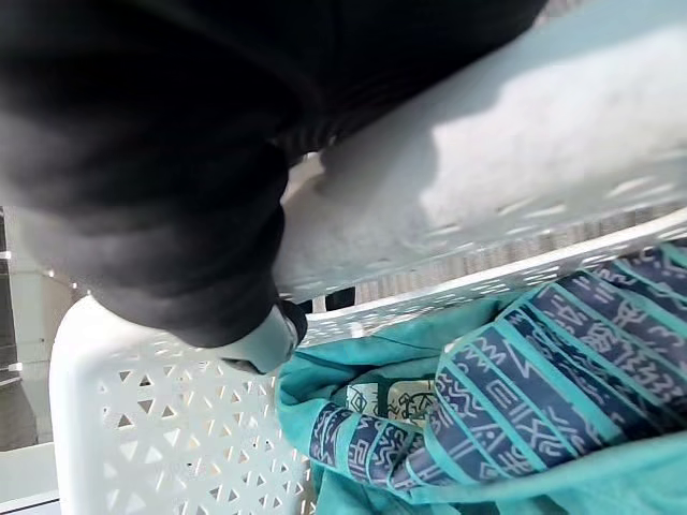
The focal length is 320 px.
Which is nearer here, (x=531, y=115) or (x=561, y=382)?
(x=531, y=115)

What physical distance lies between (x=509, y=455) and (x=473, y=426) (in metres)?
0.01

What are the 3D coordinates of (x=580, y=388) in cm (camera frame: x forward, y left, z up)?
(11.0, -8.3, -4.0)

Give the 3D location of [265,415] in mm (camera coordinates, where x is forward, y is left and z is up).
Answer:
(190, 41, -84)

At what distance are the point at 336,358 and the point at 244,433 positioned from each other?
0.07m

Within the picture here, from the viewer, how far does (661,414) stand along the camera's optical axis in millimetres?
101

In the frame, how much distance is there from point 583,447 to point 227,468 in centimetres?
15.7

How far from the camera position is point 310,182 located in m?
0.07

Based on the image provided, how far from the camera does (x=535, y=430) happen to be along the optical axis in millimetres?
111

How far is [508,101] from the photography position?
5.2 cm

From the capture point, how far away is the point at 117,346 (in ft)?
0.37

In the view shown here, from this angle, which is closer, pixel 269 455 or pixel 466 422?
pixel 466 422

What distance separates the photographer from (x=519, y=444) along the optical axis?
0.11m

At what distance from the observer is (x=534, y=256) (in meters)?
0.12

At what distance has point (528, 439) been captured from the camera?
11.2 centimetres

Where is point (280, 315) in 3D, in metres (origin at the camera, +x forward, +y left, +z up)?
(0.088, 0.015, -0.012)

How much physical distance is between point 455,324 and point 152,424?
0.14m

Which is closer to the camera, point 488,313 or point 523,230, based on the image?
point 523,230

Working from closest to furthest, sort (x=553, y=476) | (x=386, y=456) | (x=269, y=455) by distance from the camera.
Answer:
(x=553, y=476), (x=386, y=456), (x=269, y=455)

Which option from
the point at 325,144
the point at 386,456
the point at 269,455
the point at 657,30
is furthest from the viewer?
the point at 269,455

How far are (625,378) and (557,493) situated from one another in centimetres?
4.7

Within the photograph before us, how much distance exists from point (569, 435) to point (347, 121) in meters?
0.12

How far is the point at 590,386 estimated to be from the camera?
4.30 inches
